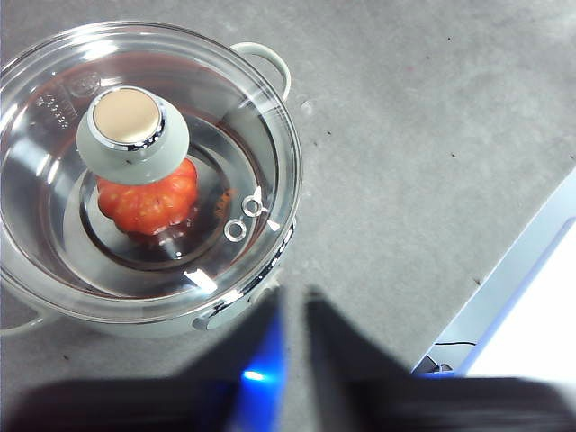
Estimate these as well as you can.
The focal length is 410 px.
Operator: Please tell me the depth of the lid at (238, 134) as seen from the camera. [mm]
Robot: 390
Operator: Please tell me the depth of the orange pumpkin at (148, 202) as seen from the camera. [mm]
Robot: 332
Operator: Please tell me the depth of the spot at (230, 353) as seen from the camera. [mm]
Robot: 87
Operator: Please tell me the depth of the spot at (108, 140) as seen from the camera. [mm]
Robot: 255
Operator: Please tell me the depth of the spot at (528, 338) as seen from the camera. [mm]
Robot: 469
Operator: Please tell me the depth of the spot at (399, 106) as seen from the camera. [mm]
Robot: 540
